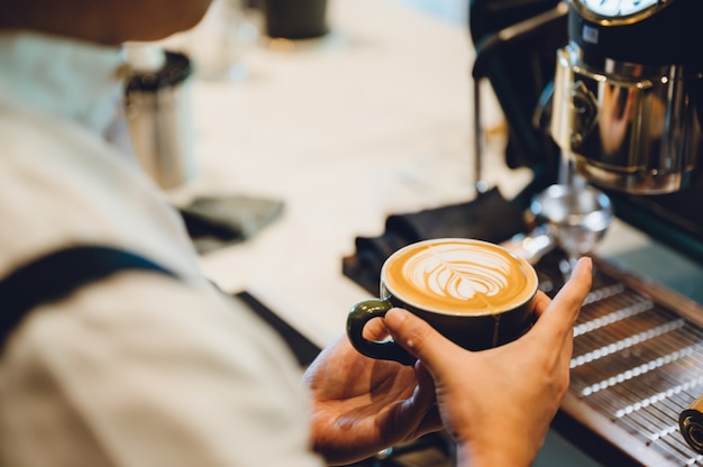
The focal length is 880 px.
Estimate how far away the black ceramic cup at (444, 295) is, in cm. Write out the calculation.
Opposite edges: (346, 320), (538, 278)
Actual span ≈ 17.4 cm
Apparent span = sqrt((538 - 346)^2 + (320 - 278)^2) = 197 px
Depth = focal length * actual span / apparent span = 880 * 17.4 / 197 = 77.7 cm
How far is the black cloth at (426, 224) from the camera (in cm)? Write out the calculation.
Opposite edges: (343, 274), (512, 203)
Actual span ≈ 26.2 cm
Apparent span = sqrt((512 - 343)^2 + (274 - 203)^2) = 183 px
Depth = focal length * actual span / apparent span = 880 * 26.2 / 183 = 126.0 cm
